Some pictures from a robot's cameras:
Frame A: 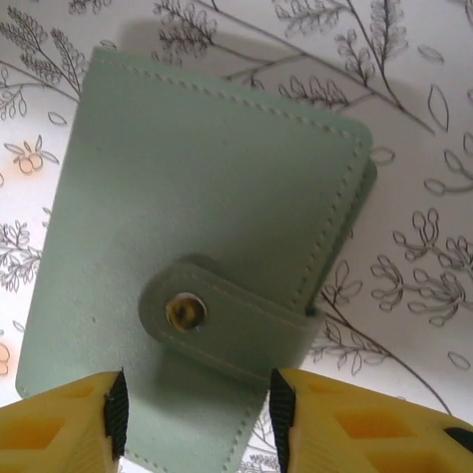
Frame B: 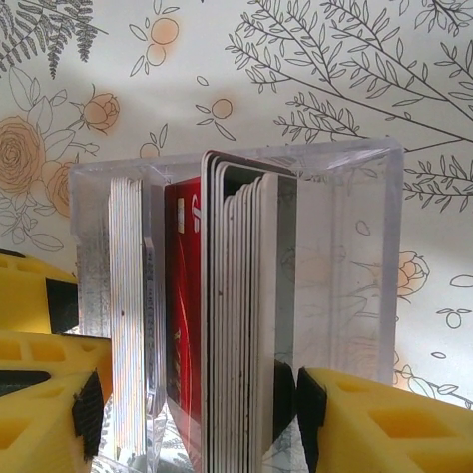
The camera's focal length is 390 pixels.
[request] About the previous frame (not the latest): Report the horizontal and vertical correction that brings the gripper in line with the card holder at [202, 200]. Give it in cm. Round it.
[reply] right 0, up 4
